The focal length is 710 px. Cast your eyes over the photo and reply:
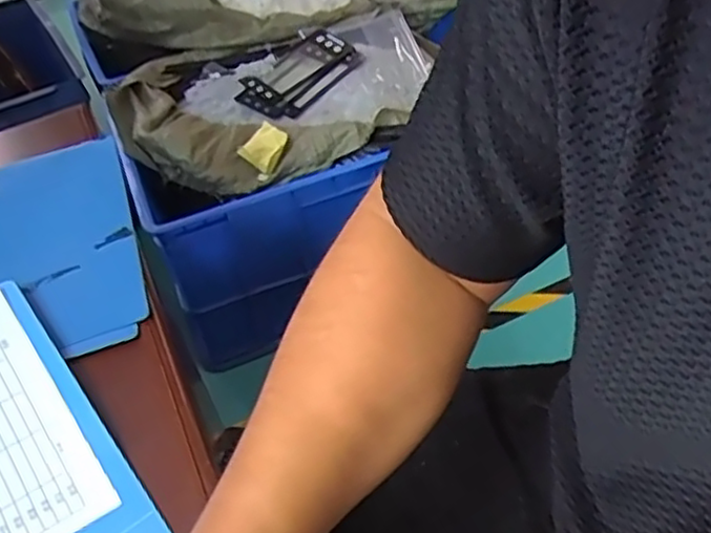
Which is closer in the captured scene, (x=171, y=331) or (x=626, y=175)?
(x=626, y=175)

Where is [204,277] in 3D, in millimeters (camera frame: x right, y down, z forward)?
(-238, 17, 1132)

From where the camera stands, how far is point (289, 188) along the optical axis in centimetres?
107.8

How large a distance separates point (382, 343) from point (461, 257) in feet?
0.192

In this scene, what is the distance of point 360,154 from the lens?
1.118m

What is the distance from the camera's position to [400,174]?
0.357 meters

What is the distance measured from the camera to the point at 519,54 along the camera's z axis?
0.276 meters

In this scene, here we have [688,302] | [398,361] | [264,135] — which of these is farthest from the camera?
[264,135]

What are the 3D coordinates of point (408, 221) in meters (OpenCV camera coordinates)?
(0.027, -0.023, 0.360)

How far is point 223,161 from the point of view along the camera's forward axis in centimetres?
113.5

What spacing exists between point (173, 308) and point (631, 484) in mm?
943

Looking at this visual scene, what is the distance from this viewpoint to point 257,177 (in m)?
1.137

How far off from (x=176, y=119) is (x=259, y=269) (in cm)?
28.4

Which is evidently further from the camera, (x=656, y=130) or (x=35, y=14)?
(x=35, y=14)

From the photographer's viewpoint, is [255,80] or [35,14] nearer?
[255,80]

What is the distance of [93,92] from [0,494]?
1066 mm

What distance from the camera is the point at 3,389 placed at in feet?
1.505

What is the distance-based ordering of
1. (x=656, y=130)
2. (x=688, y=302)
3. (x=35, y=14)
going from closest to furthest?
1. (x=656, y=130)
2. (x=688, y=302)
3. (x=35, y=14)

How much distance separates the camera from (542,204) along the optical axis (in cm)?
30.9

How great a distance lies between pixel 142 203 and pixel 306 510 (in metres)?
0.870

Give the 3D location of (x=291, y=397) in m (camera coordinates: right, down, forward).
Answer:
(-0.030, 0.062, 0.341)

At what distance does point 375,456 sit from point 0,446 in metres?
0.236

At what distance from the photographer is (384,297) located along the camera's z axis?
35.6 cm
